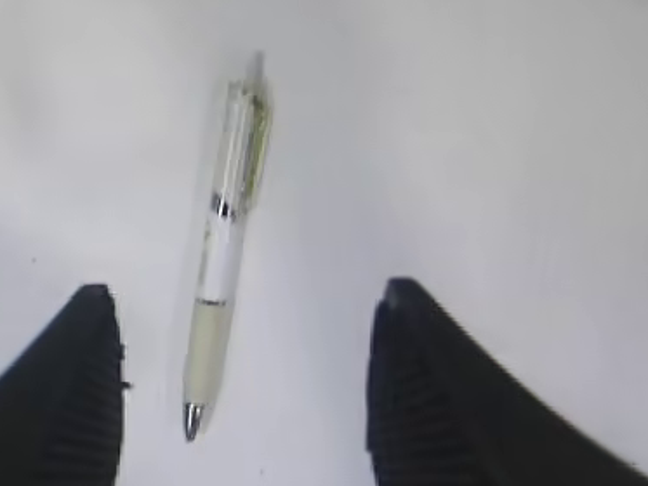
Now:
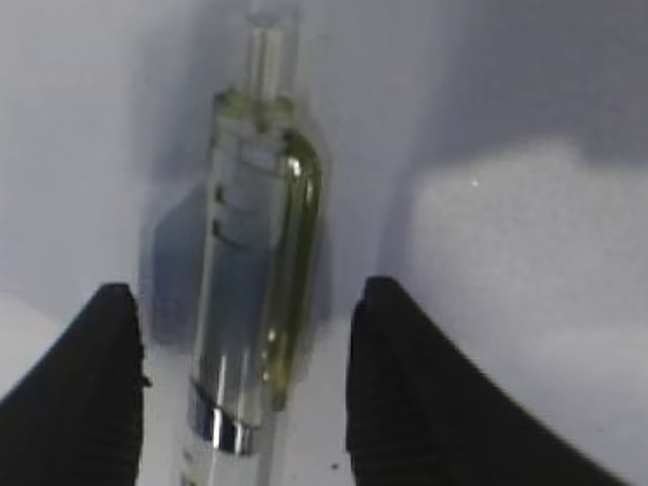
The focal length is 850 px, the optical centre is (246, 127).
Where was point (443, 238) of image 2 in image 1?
[312, 144]
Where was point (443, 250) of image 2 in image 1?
[312, 149]
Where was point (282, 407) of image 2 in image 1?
[247, 210]
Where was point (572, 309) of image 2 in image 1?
[361, 177]
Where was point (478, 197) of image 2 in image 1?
[325, 128]
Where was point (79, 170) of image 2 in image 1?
[181, 111]
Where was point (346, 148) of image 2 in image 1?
[277, 106]
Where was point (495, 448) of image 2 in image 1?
on the gripper
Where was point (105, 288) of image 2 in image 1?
on the gripper
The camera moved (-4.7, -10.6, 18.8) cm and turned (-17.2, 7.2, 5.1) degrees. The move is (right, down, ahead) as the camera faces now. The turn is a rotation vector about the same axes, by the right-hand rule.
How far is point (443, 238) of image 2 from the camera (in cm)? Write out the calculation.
In image 1: (312, 144)
Lens distortion: small
Without the rotation = (312, 144) rotated by (17.2, -7.2, -5.1) degrees = (194, -119)
Shift in y = -119 - 238 = -357 px
Pixels from centre = -119 - 127 = -246 px
Depth = (focal length * move down - pixels from centre * move ahead) / shift = (850 * (-10.6) - (-246) * 18.8) / (-357) = (-9010 - (-4624.8)) / (-357) = -4385.2 / (-357) = 12.3 cm
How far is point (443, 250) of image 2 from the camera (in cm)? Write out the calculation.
In image 1: (312, 149)
Lens distortion: small
Without the rotation = (312, 149) rotated by (17.2, -7.2, -5.1) degrees = (195, -113)
Shift in y = -113 - 250 = -363 px
Pixels from centre = -113 - 127 = -240 px
Depth = (focal length * move down - pixels from centre * move ahead) / shift = (850 * (-10.6) - (-240) * 18.8) / (-363) = (-9010 - (-4512)) / (-363) = -4498 / (-363) = 12.4 cm
